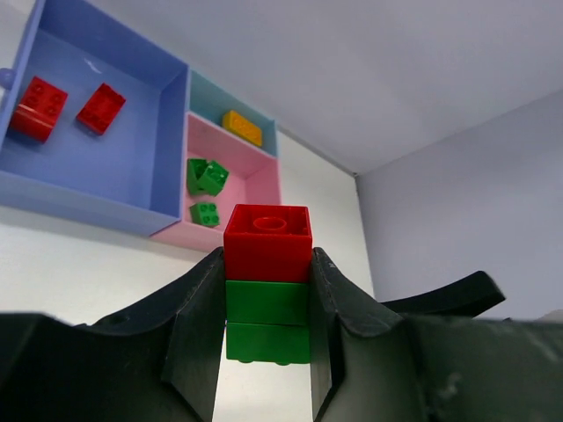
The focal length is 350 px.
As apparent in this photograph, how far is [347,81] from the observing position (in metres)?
0.640

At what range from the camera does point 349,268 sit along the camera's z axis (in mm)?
744

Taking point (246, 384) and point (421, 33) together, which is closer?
point (246, 384)

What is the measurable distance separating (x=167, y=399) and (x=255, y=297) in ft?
0.200

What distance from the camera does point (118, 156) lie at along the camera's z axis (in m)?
0.408

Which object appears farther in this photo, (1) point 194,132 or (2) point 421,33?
(2) point 421,33

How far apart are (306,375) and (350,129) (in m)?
0.519

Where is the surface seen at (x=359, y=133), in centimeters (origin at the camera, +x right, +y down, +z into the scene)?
(18.7, -19.1, 79.0)

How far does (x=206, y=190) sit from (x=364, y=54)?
1.207ft

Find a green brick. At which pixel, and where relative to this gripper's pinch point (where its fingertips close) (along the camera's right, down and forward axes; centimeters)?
(267, 303), offset (0.2, 1.6, -2.1)

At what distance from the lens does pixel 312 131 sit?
2.533ft

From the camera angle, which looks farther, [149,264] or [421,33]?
[421,33]

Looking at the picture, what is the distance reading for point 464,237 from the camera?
2.426 ft

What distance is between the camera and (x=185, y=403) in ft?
0.255

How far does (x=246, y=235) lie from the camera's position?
12.2 cm

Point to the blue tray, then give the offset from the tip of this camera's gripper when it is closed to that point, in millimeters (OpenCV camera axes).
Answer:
[132,167], offset (-172, -76, 269)

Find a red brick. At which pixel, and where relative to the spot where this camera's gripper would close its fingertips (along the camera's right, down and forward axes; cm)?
[267, 241], offset (0.2, -0.8, -2.8)

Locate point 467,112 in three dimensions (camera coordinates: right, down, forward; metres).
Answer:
(0.410, -0.226, 0.738)

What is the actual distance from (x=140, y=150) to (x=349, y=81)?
0.407m

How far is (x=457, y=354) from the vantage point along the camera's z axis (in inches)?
1.26
